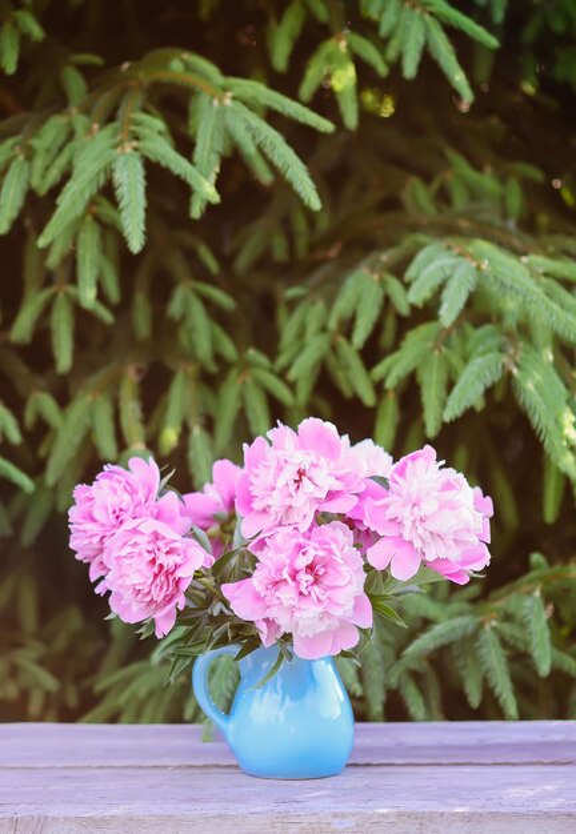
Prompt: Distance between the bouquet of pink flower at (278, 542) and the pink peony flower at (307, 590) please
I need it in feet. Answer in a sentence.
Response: The segment joining the bouquet of pink flower at (278, 542) and the pink peony flower at (307, 590) has a length of 0.2 feet.

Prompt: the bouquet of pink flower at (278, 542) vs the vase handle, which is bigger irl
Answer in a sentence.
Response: Size-wise, of the bouquet of pink flower at (278, 542) and the vase handle, the bigger one is the bouquet of pink flower.

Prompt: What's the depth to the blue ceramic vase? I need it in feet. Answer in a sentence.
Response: The camera depth at the blue ceramic vase is 5.1 feet.

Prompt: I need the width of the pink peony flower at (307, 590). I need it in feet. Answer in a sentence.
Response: The pink peony flower at (307, 590) measures 0.4 feet across.

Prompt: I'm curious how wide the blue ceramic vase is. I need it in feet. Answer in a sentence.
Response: In reality, the blue ceramic vase is 0.6 feet wide.

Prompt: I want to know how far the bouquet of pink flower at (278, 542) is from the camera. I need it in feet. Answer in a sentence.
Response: The depth of the bouquet of pink flower at (278, 542) is 4.9 feet.

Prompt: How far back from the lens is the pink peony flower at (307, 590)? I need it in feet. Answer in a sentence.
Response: The pink peony flower at (307, 590) has a depth from the camera of 4.8 feet.

